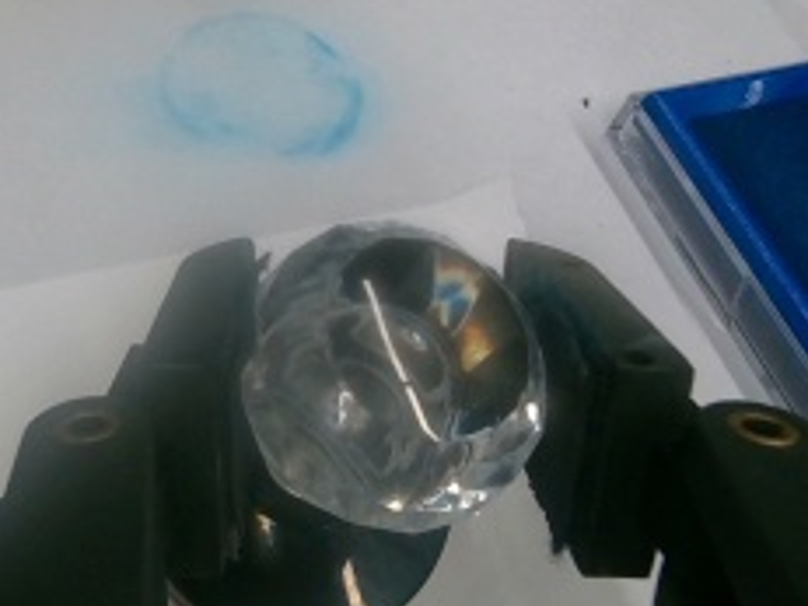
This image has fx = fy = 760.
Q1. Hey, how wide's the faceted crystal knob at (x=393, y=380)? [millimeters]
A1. 33

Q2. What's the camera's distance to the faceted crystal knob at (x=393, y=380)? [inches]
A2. 3.4

